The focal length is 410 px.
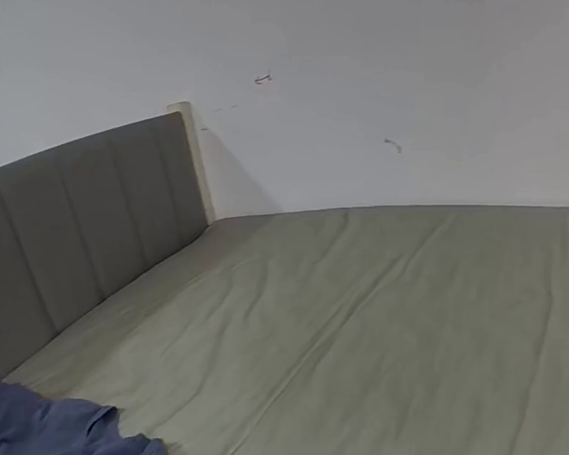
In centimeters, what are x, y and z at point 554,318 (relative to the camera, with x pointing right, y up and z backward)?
(36.7, -11.2, -47.2)

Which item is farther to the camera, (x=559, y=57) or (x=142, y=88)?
(x=142, y=88)

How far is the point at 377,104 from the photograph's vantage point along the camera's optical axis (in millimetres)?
1014

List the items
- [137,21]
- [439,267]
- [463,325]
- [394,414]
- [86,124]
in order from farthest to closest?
1. [86,124]
2. [137,21]
3. [439,267]
4. [463,325]
5. [394,414]

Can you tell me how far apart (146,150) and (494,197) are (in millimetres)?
895

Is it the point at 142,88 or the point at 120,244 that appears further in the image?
the point at 142,88

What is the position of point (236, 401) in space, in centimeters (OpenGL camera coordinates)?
(-6.0, -20.4, -45.7)

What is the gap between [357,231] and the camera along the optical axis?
925 millimetres

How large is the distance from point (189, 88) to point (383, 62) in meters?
0.574

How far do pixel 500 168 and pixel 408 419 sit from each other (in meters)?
0.781

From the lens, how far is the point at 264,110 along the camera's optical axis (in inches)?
44.87

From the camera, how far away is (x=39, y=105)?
4.838ft

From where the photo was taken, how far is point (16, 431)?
46.6 centimetres

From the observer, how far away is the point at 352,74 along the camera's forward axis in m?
1.013

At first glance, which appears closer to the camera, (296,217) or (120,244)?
(120,244)

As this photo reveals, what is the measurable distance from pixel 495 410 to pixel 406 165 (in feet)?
2.537

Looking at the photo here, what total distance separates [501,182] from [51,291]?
1059 millimetres

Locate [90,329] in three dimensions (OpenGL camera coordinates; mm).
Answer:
(-380, -182, -730)

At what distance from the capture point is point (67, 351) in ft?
2.181

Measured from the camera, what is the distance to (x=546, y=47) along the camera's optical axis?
0.791m

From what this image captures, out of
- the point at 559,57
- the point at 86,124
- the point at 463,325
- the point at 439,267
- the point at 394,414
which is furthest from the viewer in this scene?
the point at 86,124

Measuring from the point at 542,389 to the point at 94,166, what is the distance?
3.057 ft

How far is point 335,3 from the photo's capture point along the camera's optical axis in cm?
96.1
